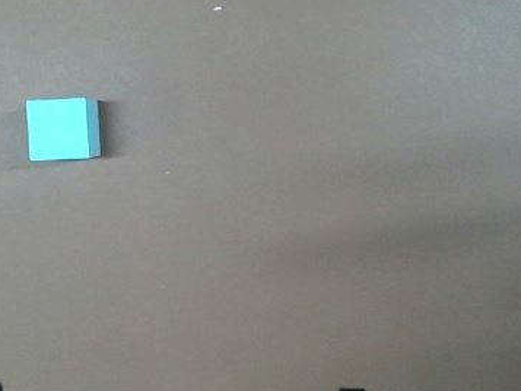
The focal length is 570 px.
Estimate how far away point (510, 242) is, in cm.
62.2
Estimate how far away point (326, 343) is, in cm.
63.9
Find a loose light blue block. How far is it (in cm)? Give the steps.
Pixel: (60, 129)
Edge pixels: (26, 131), (99, 127)
Span in pixels = √((99 - 26)² + (131 - 127)²) = 73 px
Real span ≈ 7.1 cm
Distance = focal length × real span / span in pixels = 570 × 7.1 / 73 = 55.4 cm
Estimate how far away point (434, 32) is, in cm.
59.4
